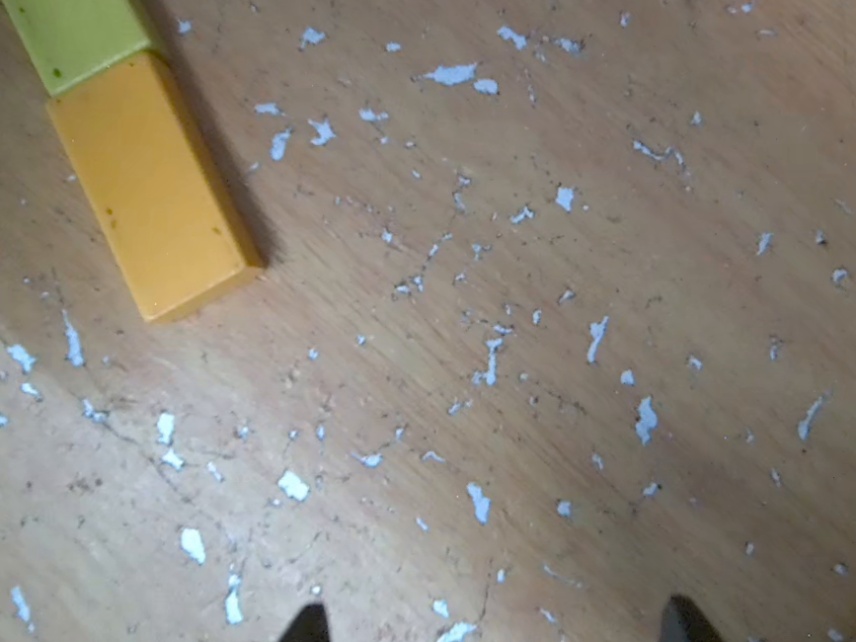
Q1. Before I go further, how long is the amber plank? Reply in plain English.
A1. close to 6.1 centimeters

